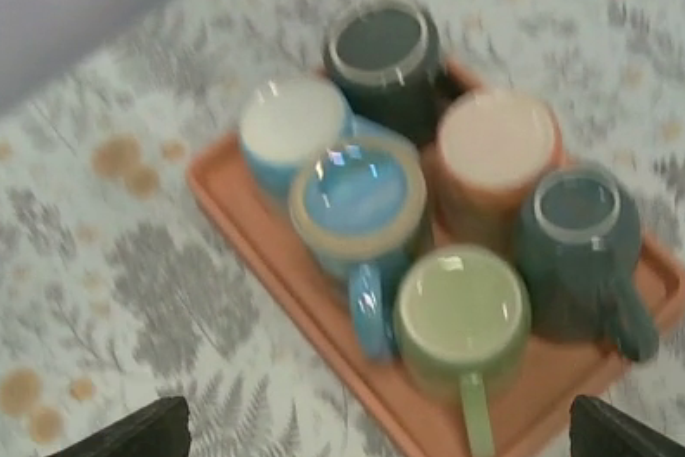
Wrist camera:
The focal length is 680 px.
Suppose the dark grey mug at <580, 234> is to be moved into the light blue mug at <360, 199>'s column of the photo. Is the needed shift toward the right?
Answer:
no
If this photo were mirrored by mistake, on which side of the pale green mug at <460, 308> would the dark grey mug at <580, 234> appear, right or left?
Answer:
left
